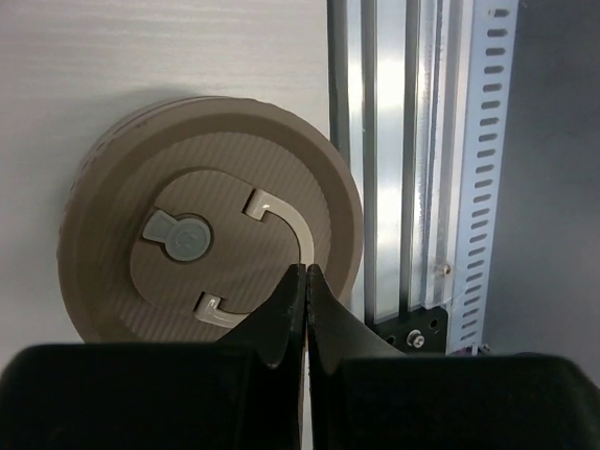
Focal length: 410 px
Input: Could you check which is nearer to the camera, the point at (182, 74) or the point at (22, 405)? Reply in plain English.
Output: It's the point at (22, 405).
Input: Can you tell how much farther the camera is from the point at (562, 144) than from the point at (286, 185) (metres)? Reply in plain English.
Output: 0.160 m more distance.
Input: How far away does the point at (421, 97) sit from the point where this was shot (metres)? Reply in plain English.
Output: 0.247 m or so.
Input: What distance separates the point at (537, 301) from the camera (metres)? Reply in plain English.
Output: It's roughly 0.374 m from the lens.
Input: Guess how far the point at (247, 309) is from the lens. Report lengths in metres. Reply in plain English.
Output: It's about 0.160 m away.
